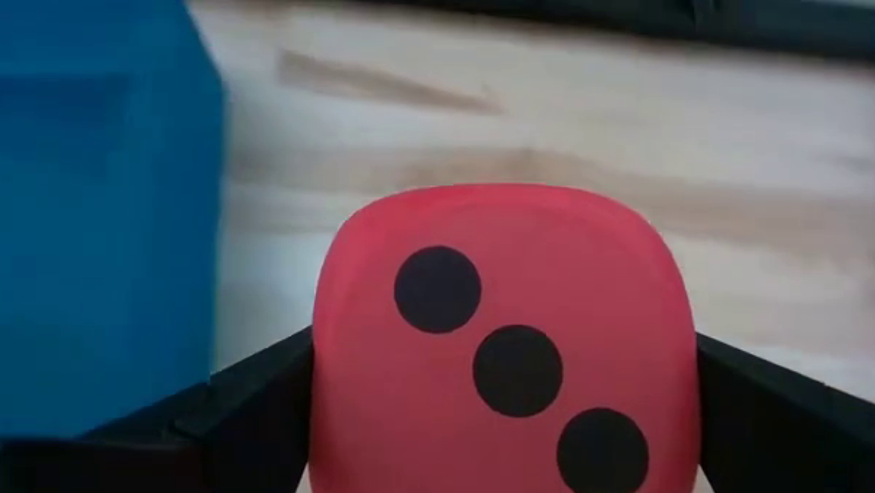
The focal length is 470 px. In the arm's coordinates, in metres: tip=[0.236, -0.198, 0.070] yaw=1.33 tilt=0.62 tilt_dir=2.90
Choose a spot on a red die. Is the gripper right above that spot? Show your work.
Red die: at (506, 355)
Spot straight below the gripper: (499, 342)
Gap right in the picture ≈ -0.001 m
Gap up in the picture ≈ -0.004 m
Picture right, in the arm's axes = (cos(yaw), sin(yaw)) = (cos(1.33), sin(1.33)) = (0.238, 0.971)
Picture up, in the arm's axes = (-sin(yaw), cos(yaw)) = (-0.971, 0.238)
Move = gap right · picture right + gap up · picture up = -0.001 · (0.238, 0.971) + (-0.004) · (-0.971, 0.238) = (0.004, -0.002) m
Goal = tip + move = (0.236, -0.198) + (0.004, -0.002) = (0.240, -0.200) m
Length of the move = √(0.004² + (-0.002)²) = 0.004 m
Lined up (within 0.02 m)? 0.004 < 0.02, so yes
